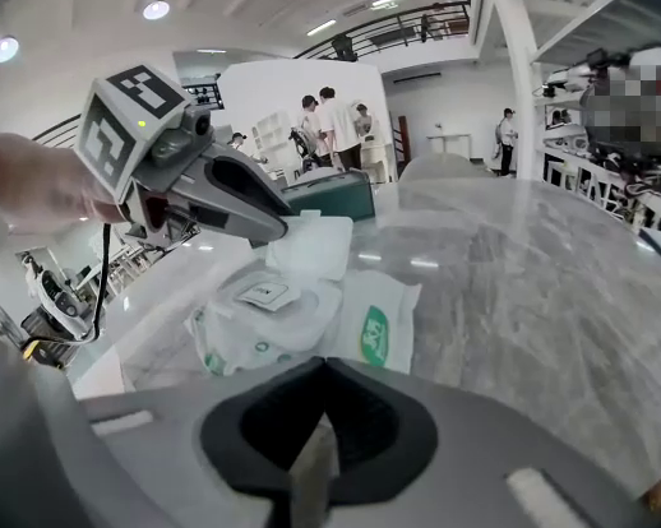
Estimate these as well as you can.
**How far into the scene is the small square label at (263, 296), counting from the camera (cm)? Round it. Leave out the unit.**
15

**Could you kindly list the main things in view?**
There is a marble-patterned table with a white container, a plastic packet and a dark green box, along with a hand-held gripper bearing black-and-white markers, shelves and several people in the background.

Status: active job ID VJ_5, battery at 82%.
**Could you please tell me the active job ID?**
VJ_5

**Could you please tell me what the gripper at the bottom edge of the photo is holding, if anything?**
Nothing

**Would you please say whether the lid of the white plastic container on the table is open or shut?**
The lid is open.

